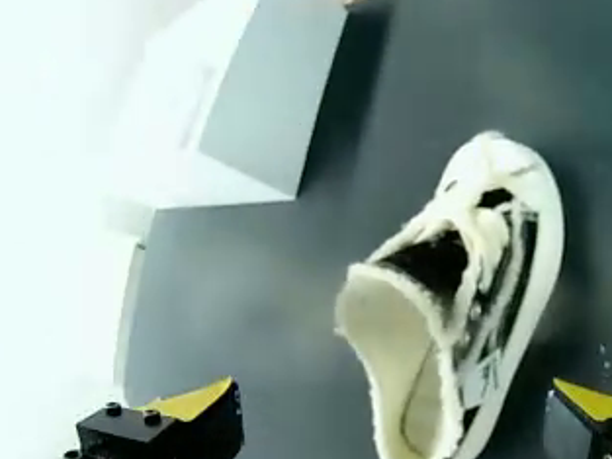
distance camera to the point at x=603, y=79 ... 10.4 inches
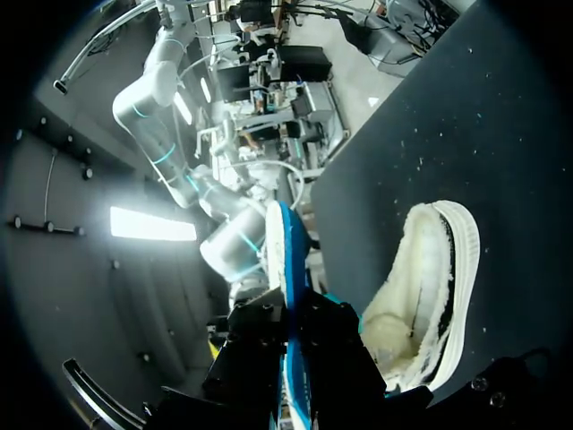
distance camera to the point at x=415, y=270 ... 6.9 inches
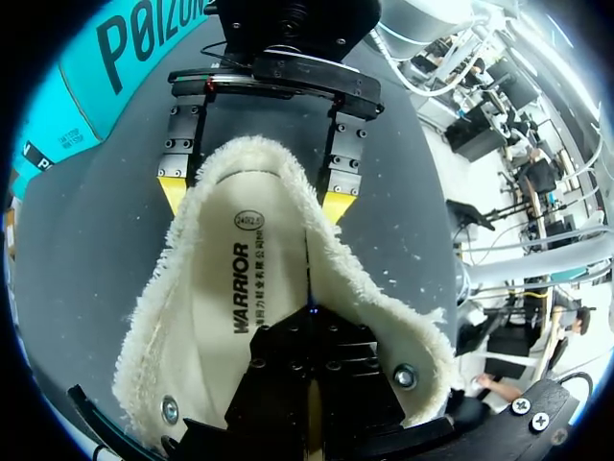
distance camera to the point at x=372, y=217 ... 6.7 inches
